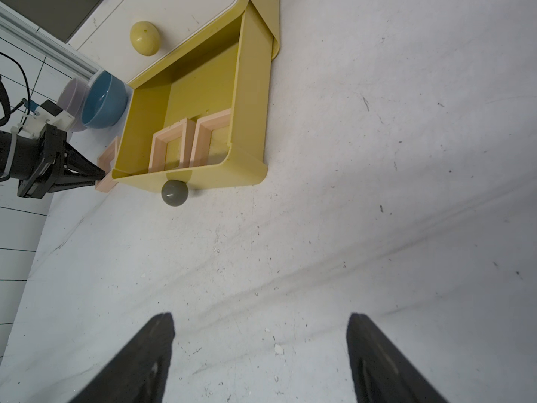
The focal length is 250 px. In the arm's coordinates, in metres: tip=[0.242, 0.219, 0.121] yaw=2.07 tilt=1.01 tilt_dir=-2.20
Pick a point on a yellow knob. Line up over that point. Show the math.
Yellow knob: at (143, 32)
Going straight down, the gripper lands at: (347, 317)
Gap right in the image ≈ -0.131 m
Gap up in the image ≈ 0.231 m
Image right, in the arm's axes = (cos(yaw), sin(yaw)) = (cos(2.07), sin(2.07)) = (-0.479, 0.878)
Image up, in the arm's axes = (-sin(yaw), cos(yaw)) = (-0.878, -0.479)
Move = gap right × image right + gap up × image up = -0.131 × (-0.479, 0.878) + 0.231 × (-0.878, -0.479) = (-0.140, -0.226) m
Target = tip + move = (0.242, 0.219) + (-0.140, -0.226) = (0.102, -0.007) m
Distance to move = √((-0.140)² + (-0.226)²) = 0.266 m
Lined up already (within 0.02 m)? 0.266 ≥ 0.02, so no
